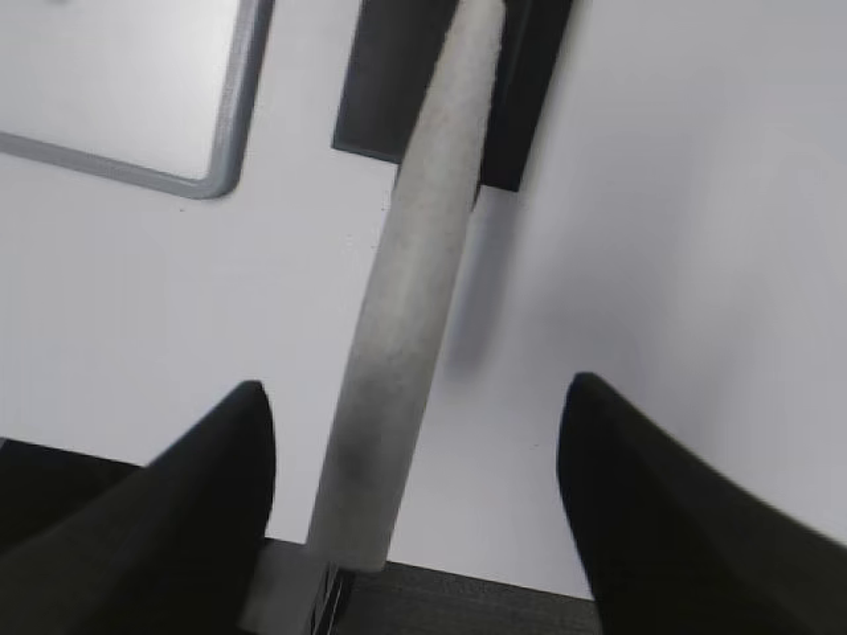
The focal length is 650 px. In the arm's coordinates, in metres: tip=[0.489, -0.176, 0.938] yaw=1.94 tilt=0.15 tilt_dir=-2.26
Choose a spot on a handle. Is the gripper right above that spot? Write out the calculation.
Handle: pixel (417, 258)
Where the gripper would land: (421, 407)
Error right in the picture ≈ -0.001 m
Error up in the picture ≈ 0.029 m
Picture right, in the arm's axes = (cos(yaw), sin(yaw)) = (cos(1.94), sin(1.94)) = (-0.361, 0.933)
Picture up, in the arm's axes = (-sin(yaw), cos(yaw)) = (-0.933, -0.361)
Move = error right × picture right + error up × picture up = -0.001 × (-0.361, 0.933) + 0.029 × (-0.933, -0.361) = (-0.027, -0.011) m
New position = tip + move = (0.489, -0.176) + (-0.027, -0.011) = (0.462, -0.187) m
Length of the move = √((-0.027)² + (-0.011)²) = 0.029 m
Lined up (within 0.02 m)? 0.029 ≥ 0.02, so no
